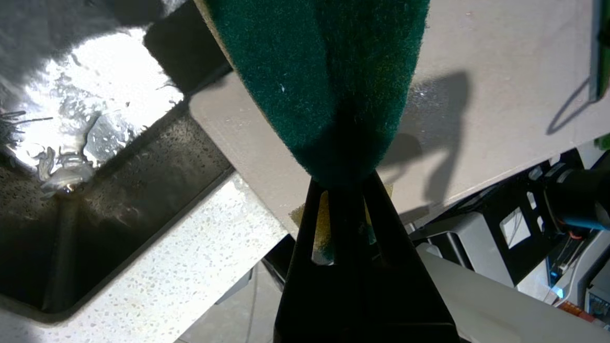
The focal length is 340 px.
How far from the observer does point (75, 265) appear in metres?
0.344

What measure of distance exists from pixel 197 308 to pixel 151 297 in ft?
0.166

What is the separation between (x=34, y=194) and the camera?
0.429m

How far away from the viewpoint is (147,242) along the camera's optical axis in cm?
30.7

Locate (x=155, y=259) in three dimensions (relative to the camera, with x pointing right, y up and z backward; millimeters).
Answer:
(-133, -78, -304)

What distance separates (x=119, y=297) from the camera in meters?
0.301

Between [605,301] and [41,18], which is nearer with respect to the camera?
[41,18]

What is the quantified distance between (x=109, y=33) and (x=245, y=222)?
30.1 centimetres

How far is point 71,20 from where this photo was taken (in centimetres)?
40.8

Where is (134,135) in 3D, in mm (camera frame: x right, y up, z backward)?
(-230, 48, -466)

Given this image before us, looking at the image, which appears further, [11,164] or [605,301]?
[605,301]

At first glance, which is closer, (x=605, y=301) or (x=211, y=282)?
(x=211, y=282)

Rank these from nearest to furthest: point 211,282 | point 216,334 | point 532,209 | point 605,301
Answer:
1. point 211,282
2. point 532,209
3. point 605,301
4. point 216,334

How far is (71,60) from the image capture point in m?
0.417

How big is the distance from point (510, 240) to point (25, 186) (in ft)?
2.197

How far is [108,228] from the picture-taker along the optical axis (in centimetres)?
47.6

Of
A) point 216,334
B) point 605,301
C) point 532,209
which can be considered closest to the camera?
point 532,209

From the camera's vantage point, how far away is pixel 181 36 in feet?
1.505

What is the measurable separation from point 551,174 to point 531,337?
34.1cm

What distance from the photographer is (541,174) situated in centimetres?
52.1

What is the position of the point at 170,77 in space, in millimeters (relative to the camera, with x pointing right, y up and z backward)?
(-182, 127, -465)

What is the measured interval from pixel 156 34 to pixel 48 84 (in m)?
0.140

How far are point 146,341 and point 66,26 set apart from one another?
0.367 meters
